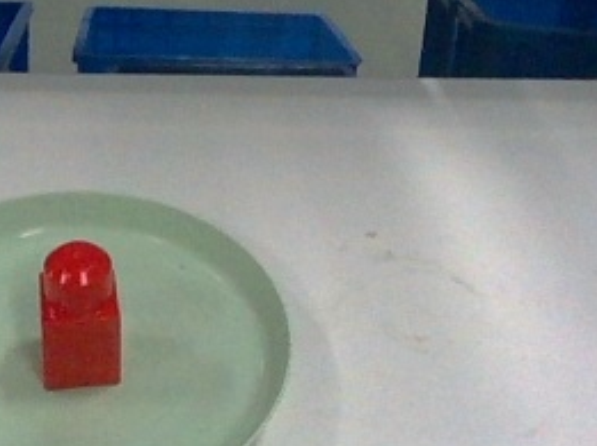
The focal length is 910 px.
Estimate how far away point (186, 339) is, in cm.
38.6
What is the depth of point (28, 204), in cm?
44.1
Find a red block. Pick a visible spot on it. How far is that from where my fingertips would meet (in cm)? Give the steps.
Where the fingertips would meet: pixel (260, 326), depth ~ 10.1 cm
Red block: pixel (78, 280), depth ~ 33.9 cm
Ahead = object depth - fingertip depth = 33.9 - 10.1 = 23.8 cm
Right of the fingertips ~ -4.7 cm
Down from the fingertips ~ 3.7 cm
Total distance = sqrt(ahead**2 + right**2 + down**2) = sqrt(23.8**2 + (-4.7)**2 + 3.7**2) = 24.5 cm
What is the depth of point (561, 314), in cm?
41.3
